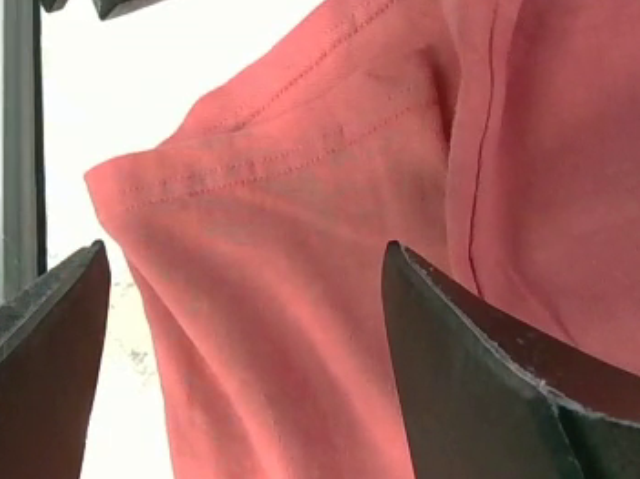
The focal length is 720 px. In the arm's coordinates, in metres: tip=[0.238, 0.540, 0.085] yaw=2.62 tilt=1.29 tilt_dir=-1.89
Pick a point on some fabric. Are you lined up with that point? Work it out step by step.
Fabric: pixel (571, 93)
Where the gripper would land, going straight down: (384, 312)
Error right in the image ≈ 0.059 m
Error up in the image ≈ 0.051 m
Image right, in the arm's axes = (cos(yaw), sin(yaw)) = (cos(2.62), sin(2.62)) = (-0.867, 0.498)
Image up, in the arm's axes = (-sin(yaw), cos(yaw)) = (-0.498, -0.867)
Move = error right × image right + error up × image up = 0.059 × (-0.867, 0.498) + 0.051 × (-0.498, -0.867) = (-0.077, -0.015) m
Goal = tip + move = (0.238, 0.540) + (-0.077, -0.015) = (0.161, 0.525) m
Distance to move = √((-0.077)² + (-0.015)²) = 0.078 m
Lined up (within 0.02 m)? 0.078 ≥ 0.02, so no
